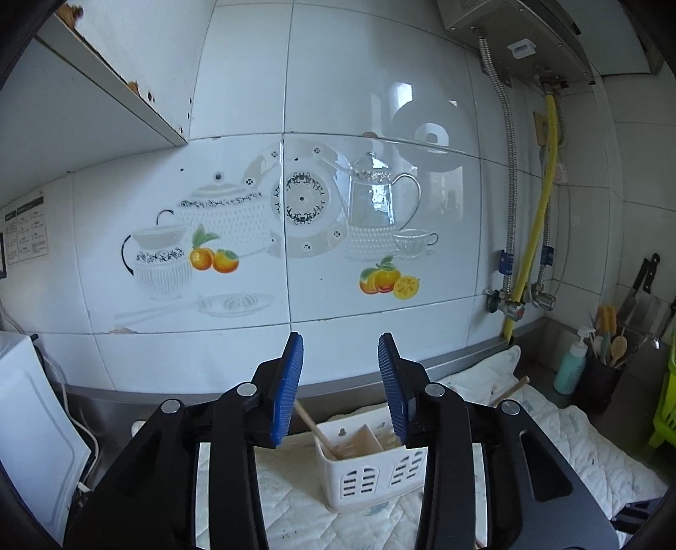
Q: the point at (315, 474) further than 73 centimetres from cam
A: no
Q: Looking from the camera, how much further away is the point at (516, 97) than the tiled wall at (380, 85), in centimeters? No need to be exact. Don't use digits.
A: seven centimetres
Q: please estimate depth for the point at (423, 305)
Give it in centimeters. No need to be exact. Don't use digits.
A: forty-one centimetres
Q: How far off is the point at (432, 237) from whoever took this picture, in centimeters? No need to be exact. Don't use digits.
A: thirty-eight centimetres
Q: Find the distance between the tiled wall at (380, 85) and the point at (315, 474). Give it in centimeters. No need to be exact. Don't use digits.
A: fifty-eight centimetres
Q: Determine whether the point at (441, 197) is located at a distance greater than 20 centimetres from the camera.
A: yes
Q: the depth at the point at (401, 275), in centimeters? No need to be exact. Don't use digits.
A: thirty-eight centimetres
